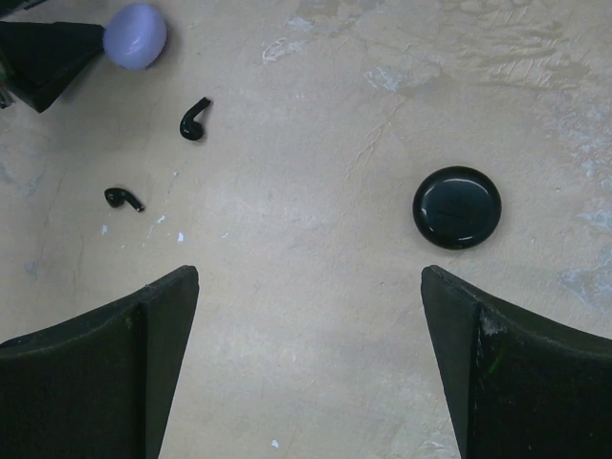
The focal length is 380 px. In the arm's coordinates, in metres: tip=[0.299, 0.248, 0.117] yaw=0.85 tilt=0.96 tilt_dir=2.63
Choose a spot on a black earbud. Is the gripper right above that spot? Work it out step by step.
Black earbud: pixel (192, 129)
Spot straight below the gripper: (355, 263)
Error right in the picture ≈ -0.113 m
Error up in the picture ≈ 0.095 m
Picture right, in the arm's axes = (cos(yaw), sin(yaw)) = (cos(0.85), sin(0.85)) = (0.660, 0.751)
Picture up, in the arm's axes = (-sin(yaw), cos(yaw)) = (-0.751, 0.660)
Move = error right × picture right + error up × picture up = -0.113 × (0.660, 0.751) + 0.095 × (-0.751, 0.660) = (-0.146, -0.022) m
Target = tip + move = (0.299, 0.248) + (-0.146, -0.022) = (0.153, 0.226) m
Length of the move = √((-0.146)² + (-0.022)²) = 0.148 m
Lined up (within 0.02 m)? 0.148 ≥ 0.02, so no
